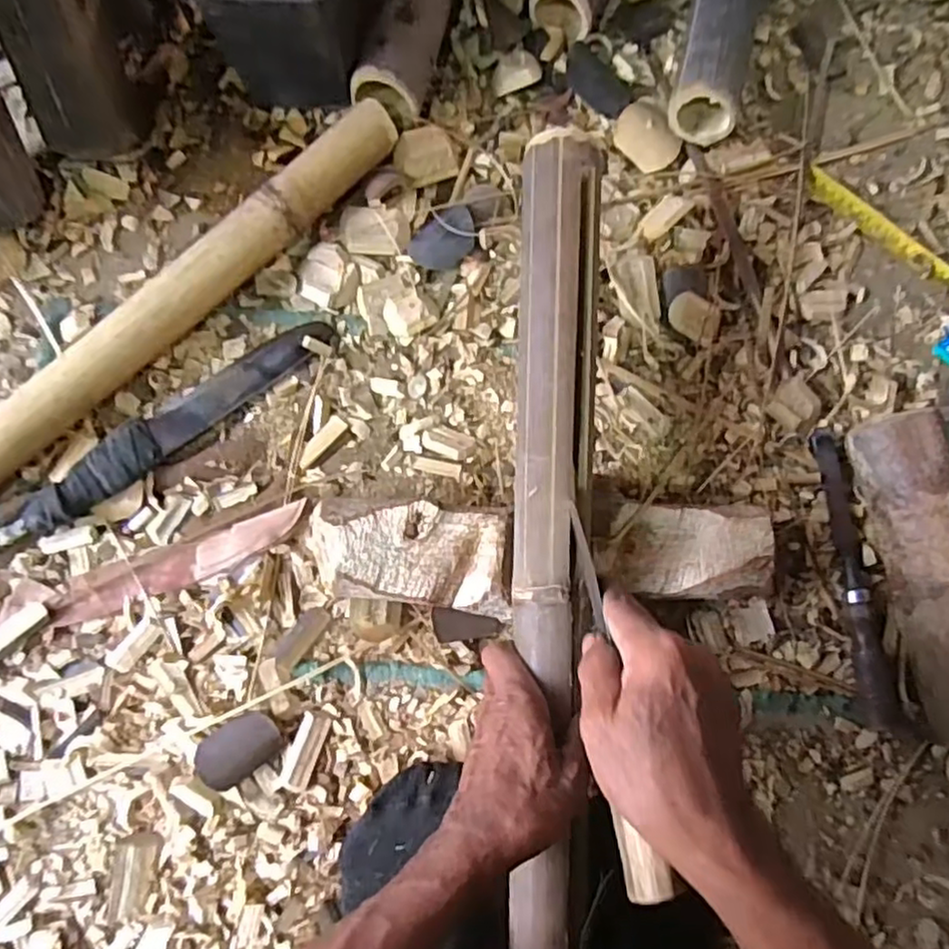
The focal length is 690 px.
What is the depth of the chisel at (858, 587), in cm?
55.5
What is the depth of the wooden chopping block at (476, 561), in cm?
51.5
